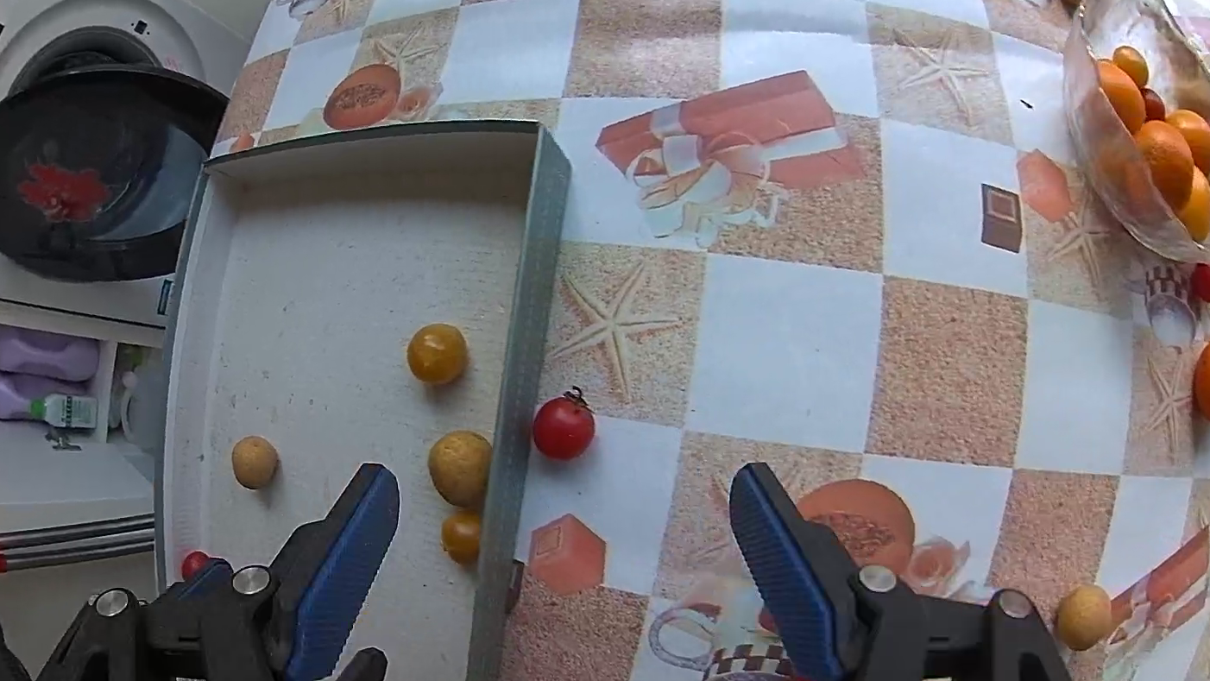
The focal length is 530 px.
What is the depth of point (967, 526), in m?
0.142
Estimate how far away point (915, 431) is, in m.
0.154
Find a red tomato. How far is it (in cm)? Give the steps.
Pixel: (565, 426)
Opposite edges: (533, 443), (593, 412)
Size in the image = sqrt((593 - 533)^2 + (443 - 412)^2) = 68 px
Real size: about 2.3 cm
Distance = focal length * real size / size in the image = 530 * 2.3 / 68 = 17.9 cm
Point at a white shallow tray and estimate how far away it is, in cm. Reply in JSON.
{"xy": [529, 297], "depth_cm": 17.8}
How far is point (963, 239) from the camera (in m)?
0.155
